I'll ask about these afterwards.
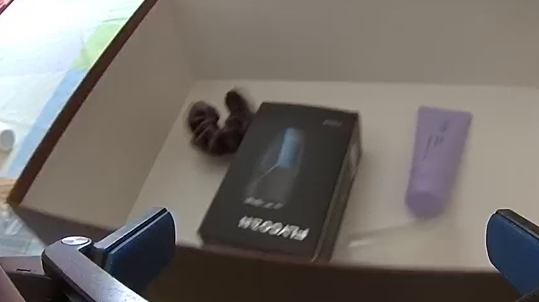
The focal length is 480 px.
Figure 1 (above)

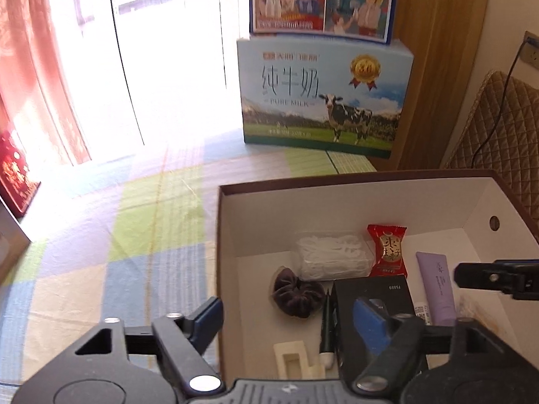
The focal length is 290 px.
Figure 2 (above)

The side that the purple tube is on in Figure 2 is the right.
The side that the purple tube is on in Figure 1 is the right.
